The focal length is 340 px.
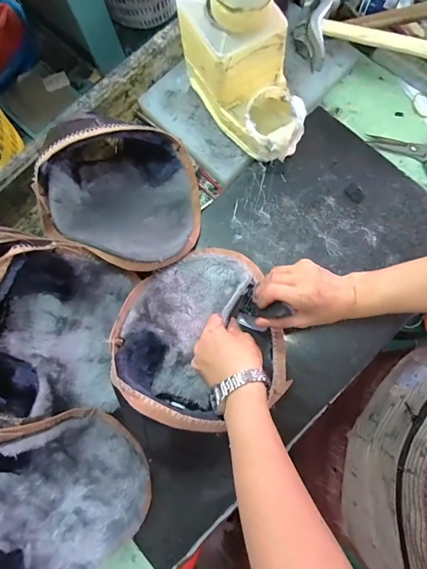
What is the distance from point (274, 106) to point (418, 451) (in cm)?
45.4

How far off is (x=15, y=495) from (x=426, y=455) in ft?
1.395

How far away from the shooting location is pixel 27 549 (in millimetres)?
367

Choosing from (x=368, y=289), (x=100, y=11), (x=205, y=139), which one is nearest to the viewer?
(x=368, y=289)

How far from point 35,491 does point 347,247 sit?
486 millimetres

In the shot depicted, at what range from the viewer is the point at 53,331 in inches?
16.60

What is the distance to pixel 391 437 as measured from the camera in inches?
15.06

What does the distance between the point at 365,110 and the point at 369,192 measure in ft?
0.501

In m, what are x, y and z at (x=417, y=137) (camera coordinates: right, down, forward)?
(0.313, -0.225, 0.519)

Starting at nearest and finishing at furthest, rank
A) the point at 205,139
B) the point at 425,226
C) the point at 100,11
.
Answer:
the point at 425,226, the point at 205,139, the point at 100,11

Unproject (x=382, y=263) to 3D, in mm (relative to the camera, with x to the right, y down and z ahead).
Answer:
(229, -29, 460)

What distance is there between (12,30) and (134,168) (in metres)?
1.371

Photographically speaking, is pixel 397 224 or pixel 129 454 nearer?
pixel 129 454

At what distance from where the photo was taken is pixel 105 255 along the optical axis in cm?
41.2

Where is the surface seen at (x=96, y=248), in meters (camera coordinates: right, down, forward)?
(-0.140, -0.043, 0.408)

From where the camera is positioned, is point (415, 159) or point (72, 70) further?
point (72, 70)

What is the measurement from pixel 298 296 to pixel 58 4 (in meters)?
1.305

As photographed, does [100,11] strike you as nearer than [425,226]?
No

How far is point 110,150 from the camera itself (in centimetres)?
56.6

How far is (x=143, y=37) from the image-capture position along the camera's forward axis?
1.444 meters

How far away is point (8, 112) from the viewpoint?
4.180ft

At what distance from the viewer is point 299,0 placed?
0.547 meters

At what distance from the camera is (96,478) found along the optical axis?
1.314 feet
